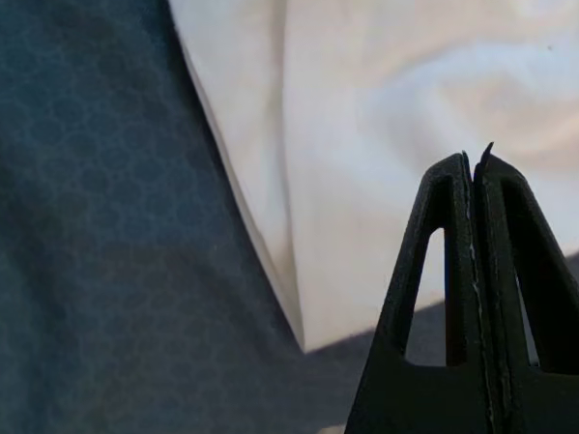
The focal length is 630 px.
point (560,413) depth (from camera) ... 7.2 centimetres
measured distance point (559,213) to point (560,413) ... 14.1 centimetres
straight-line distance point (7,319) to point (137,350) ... 3.3 centimetres
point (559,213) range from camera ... 19.8 centimetres
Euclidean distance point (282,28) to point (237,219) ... 5.3 centimetres
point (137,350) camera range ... 18.6 centimetres
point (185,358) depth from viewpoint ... 19.2 centimetres
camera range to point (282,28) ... 16.8 centimetres
